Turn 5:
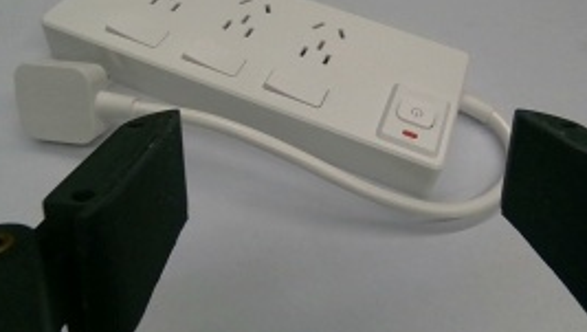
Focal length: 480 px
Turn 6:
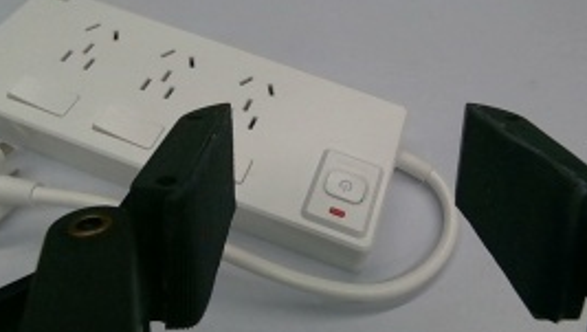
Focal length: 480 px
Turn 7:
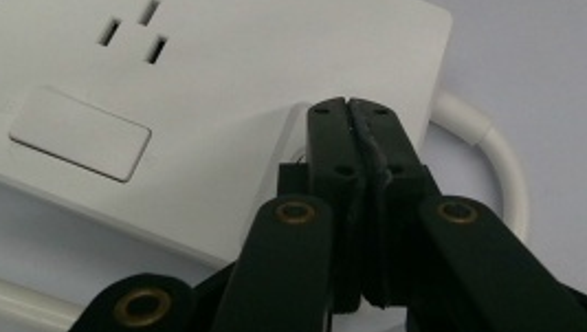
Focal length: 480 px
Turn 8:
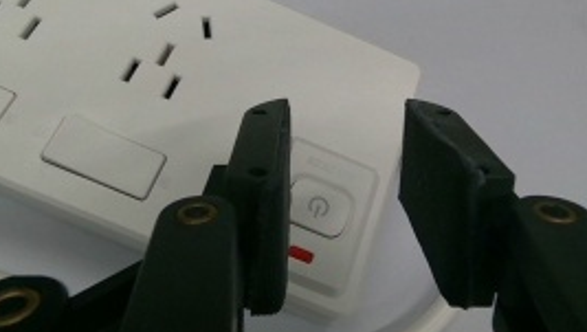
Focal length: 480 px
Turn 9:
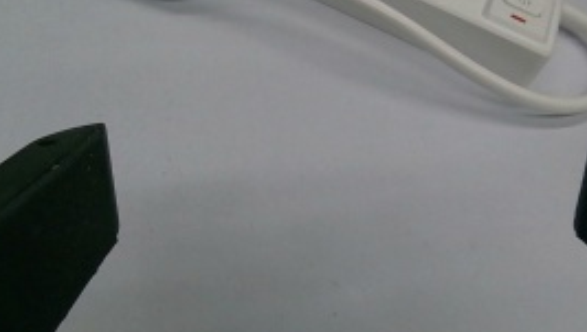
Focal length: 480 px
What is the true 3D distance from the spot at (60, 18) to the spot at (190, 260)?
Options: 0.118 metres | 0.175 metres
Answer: 0.118 metres
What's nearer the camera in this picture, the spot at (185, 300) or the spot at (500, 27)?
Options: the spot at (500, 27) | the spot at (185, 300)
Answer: the spot at (185, 300)
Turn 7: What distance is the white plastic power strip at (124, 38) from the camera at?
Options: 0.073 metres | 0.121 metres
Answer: 0.121 metres
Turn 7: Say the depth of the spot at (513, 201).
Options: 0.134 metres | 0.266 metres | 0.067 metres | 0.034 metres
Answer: 0.134 metres
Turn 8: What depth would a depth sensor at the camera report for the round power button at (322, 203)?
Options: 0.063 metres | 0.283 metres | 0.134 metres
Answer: 0.134 metres
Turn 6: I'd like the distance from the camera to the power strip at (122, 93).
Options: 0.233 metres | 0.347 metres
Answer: 0.233 metres
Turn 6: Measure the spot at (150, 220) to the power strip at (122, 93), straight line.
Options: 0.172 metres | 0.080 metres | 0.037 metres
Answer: 0.172 metres
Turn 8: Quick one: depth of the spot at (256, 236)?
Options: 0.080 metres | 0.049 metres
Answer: 0.080 metres
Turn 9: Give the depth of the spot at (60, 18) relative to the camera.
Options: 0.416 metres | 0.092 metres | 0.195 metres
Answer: 0.195 metres
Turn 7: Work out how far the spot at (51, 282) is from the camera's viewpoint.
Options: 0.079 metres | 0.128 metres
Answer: 0.128 metres
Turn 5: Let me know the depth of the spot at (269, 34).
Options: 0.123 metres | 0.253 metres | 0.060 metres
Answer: 0.253 metres
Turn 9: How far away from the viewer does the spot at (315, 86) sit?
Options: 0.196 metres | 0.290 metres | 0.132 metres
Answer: 0.196 metres
